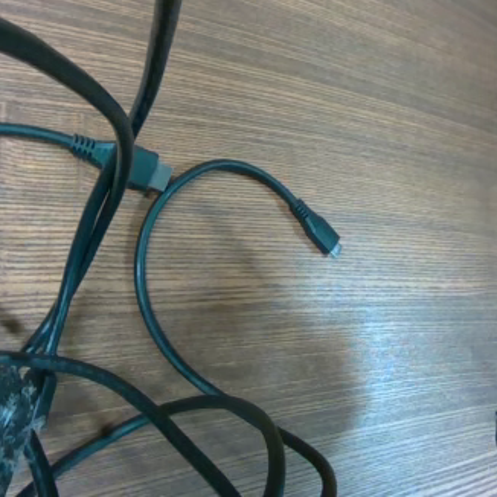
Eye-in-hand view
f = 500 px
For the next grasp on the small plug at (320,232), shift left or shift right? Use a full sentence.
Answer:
To reach the small plug at (320,232), the hand has to go right.
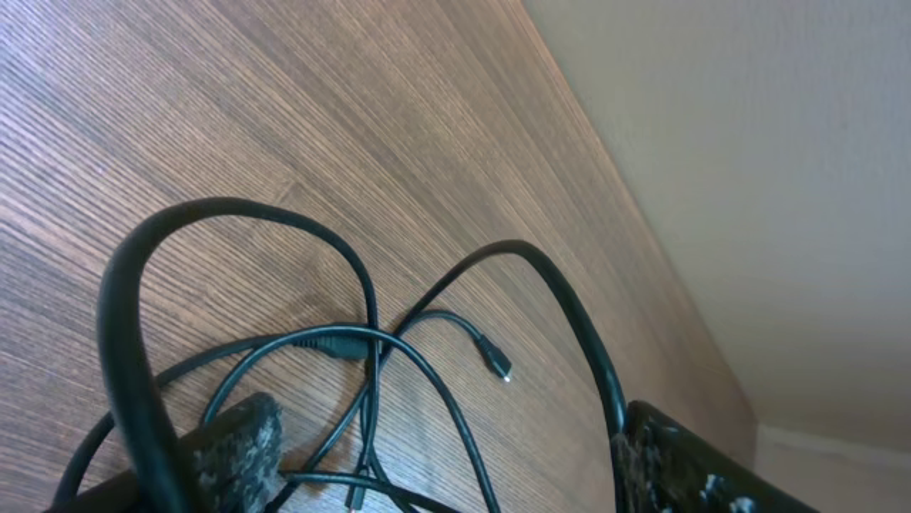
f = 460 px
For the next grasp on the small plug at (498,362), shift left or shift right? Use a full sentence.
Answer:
To reach the small plug at (498,362), the hand has to go right.
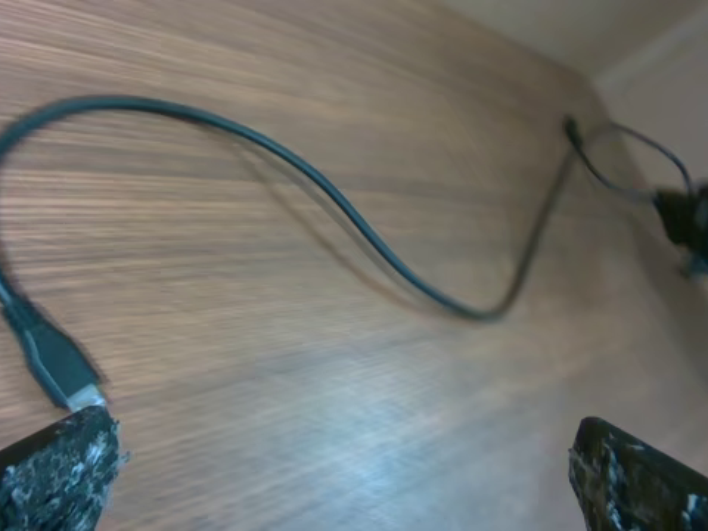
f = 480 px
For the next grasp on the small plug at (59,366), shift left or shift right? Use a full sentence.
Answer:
To reach the small plug at (59,366), the hand has to go left.
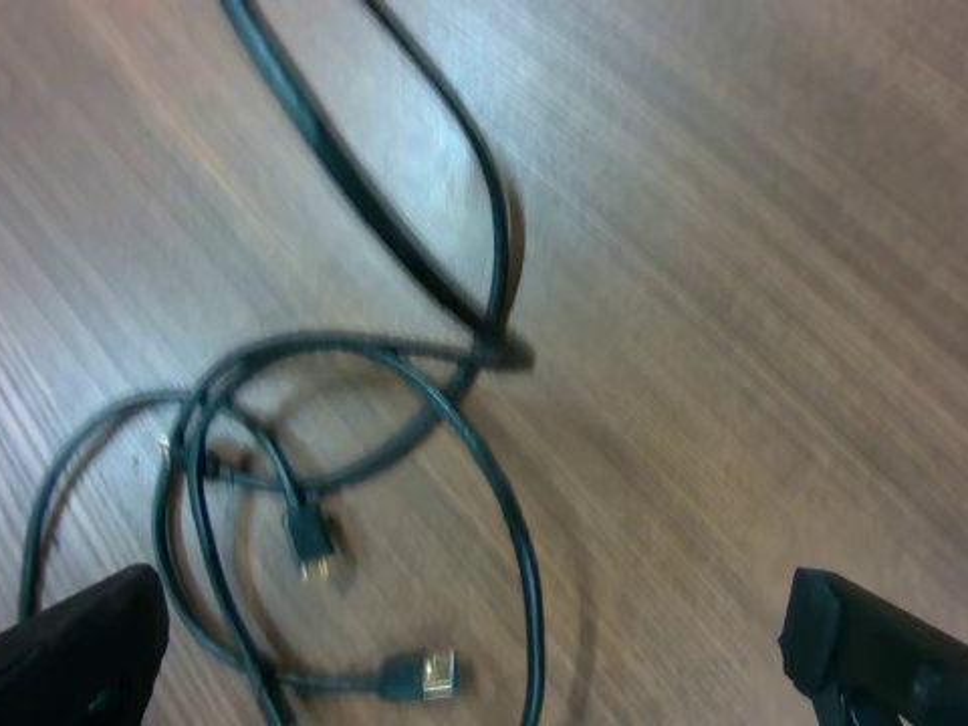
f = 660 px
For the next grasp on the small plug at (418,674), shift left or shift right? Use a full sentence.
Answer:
To reach the small plug at (418,674), the hand has to go left.
